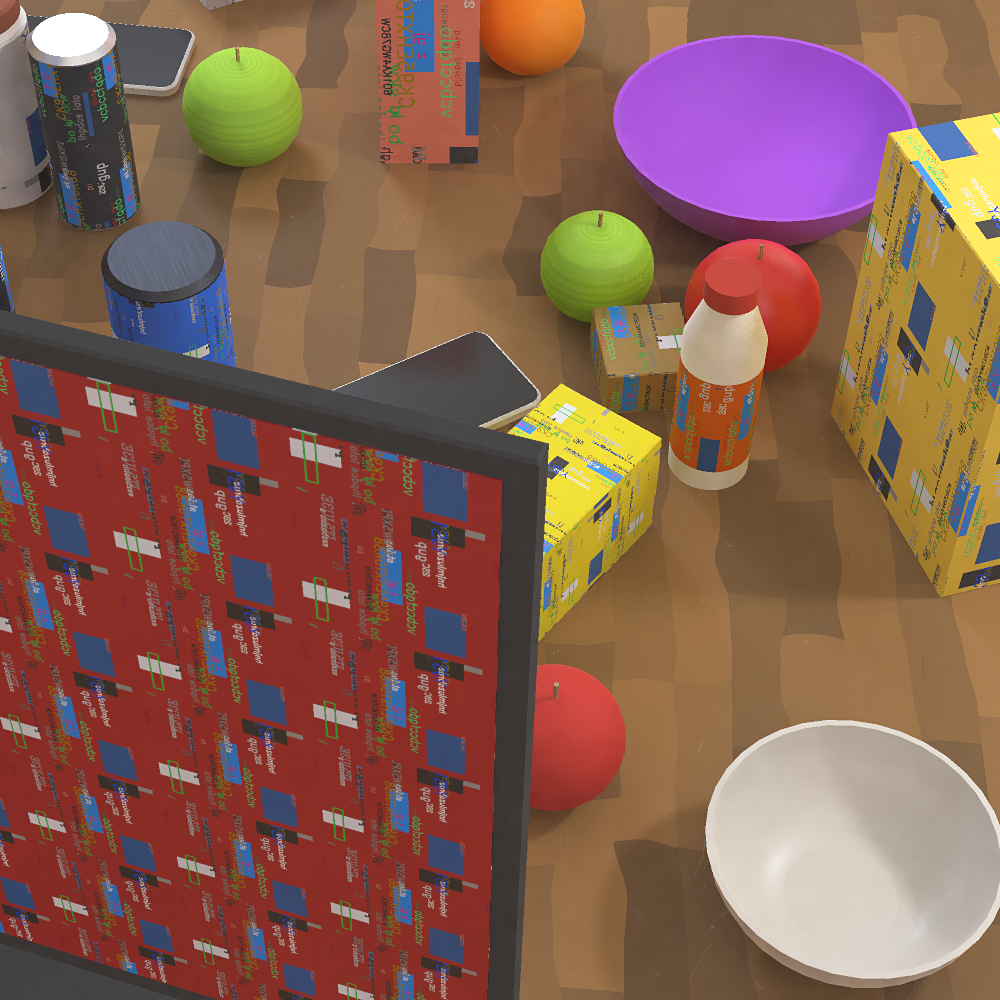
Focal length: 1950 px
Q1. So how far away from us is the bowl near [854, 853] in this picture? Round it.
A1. 0.95 metres

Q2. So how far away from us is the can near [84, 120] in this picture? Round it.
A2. 1.18 metres

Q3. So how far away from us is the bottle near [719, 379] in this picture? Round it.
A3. 1.05 metres

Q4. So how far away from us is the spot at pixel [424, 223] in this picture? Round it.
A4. 1.26 metres

